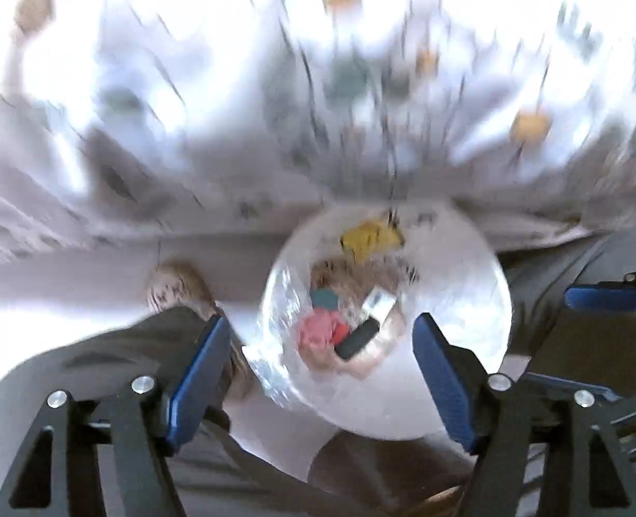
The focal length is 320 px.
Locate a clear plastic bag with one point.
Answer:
(279, 315)

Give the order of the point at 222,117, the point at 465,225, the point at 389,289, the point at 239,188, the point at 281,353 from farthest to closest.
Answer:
the point at 389,289, the point at 465,225, the point at 281,353, the point at 239,188, the point at 222,117

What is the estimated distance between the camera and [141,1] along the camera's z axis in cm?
6.6

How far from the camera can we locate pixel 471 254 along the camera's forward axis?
1.042 feet

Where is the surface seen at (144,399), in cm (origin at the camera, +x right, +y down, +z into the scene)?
(-4.4, 3.7, 6.7)

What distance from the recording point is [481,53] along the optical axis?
0.087 meters

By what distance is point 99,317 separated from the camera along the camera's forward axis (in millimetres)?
501

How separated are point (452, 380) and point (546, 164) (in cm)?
12.2

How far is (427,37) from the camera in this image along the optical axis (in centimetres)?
8.4

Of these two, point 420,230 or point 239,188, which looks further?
point 420,230

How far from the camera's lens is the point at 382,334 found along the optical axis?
1.637 feet

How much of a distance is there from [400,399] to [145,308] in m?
0.453

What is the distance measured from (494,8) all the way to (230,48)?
9.5cm

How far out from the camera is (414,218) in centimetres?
34.5

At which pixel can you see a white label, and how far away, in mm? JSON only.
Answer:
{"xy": [378, 305], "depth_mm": 502}

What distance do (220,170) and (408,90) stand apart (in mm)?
83

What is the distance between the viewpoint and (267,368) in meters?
0.249

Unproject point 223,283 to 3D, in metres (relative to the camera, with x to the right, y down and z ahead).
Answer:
(-0.169, 0.045, 0.556)

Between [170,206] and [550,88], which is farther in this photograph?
[170,206]
